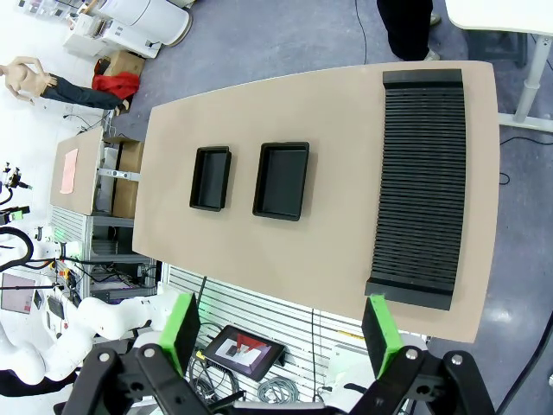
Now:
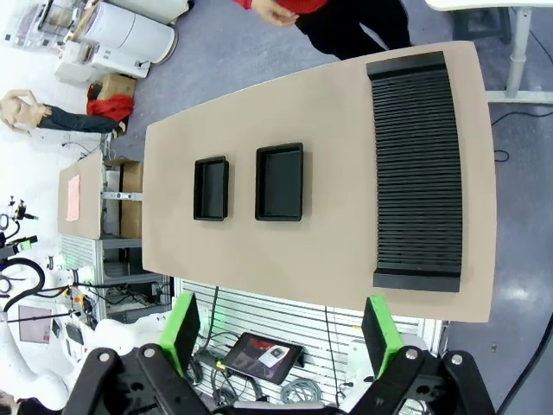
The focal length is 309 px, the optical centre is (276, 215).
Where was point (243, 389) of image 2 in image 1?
[220, 381]
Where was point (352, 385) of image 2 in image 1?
[331, 389]
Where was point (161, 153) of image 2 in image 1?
[163, 136]
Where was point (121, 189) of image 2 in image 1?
[118, 167]
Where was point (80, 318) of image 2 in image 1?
[63, 292]
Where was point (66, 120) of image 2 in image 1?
[71, 92]
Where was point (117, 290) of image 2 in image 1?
[103, 267]
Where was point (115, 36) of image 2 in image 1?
[129, 14]
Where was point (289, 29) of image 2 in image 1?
[305, 26]
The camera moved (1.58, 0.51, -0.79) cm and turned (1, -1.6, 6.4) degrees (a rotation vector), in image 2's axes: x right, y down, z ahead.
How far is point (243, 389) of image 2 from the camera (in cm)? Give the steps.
In image 1: (220, 381)
Lens distortion: too large to triangulate
Depth by eye ~ 103.8 cm
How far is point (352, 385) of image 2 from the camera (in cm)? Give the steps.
In image 1: (331, 389)
Lens distortion: too large to triangulate
Depth by eye ~ 76.4 cm
